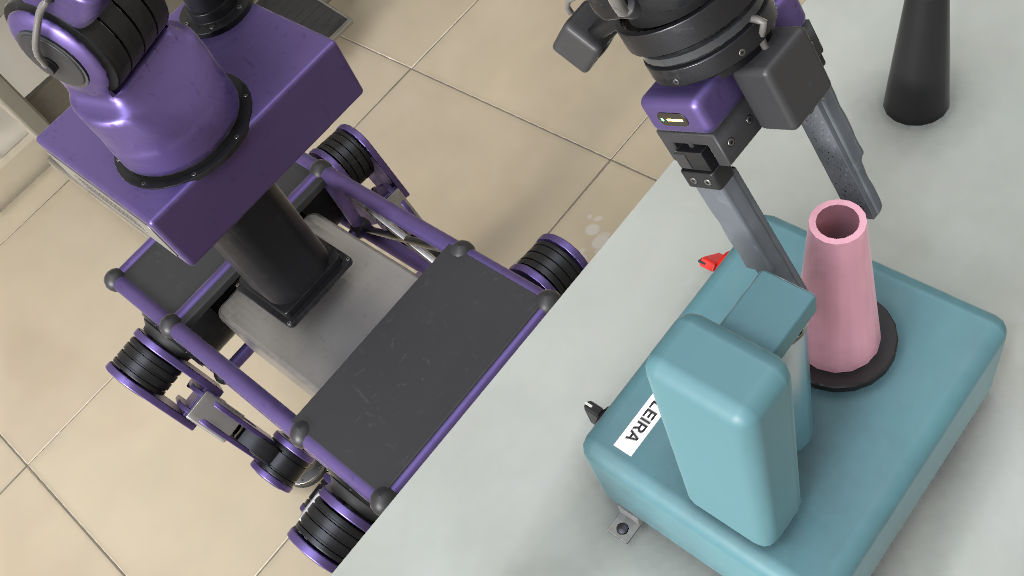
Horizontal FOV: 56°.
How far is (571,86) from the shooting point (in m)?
2.10

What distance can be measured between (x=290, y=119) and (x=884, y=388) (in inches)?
26.21

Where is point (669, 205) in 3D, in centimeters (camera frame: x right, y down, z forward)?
(13.3, -7.0, 80.8)

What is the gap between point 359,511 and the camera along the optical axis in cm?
114.4

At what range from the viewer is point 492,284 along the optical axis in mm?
1186

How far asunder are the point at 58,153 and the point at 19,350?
4.265 ft

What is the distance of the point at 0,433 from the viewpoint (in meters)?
2.02

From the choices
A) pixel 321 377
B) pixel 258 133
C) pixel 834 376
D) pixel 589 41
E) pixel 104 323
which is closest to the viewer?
pixel 589 41

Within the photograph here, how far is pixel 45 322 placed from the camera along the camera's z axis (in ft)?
7.09

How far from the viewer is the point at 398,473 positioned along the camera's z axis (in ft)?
3.55

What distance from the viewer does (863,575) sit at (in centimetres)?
57.4

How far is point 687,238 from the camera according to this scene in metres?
0.79

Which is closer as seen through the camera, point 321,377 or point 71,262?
point 321,377

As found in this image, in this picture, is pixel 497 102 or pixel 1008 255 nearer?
pixel 1008 255

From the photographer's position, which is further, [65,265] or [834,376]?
[65,265]

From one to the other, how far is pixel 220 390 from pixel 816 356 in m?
1.04

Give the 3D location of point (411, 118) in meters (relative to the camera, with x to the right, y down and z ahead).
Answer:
(-0.230, -0.388, 2.188)

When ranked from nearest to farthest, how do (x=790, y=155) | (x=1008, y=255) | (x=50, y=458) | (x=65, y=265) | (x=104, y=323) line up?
(x=1008, y=255)
(x=790, y=155)
(x=50, y=458)
(x=104, y=323)
(x=65, y=265)

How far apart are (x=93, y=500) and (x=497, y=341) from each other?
1.13 m

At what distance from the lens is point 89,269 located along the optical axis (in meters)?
2.21

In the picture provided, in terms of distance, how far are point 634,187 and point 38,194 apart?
5.001 feet

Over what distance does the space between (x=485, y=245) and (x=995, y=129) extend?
1.25 metres

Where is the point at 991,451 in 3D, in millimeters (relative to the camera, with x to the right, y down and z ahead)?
(316, 108, 632)
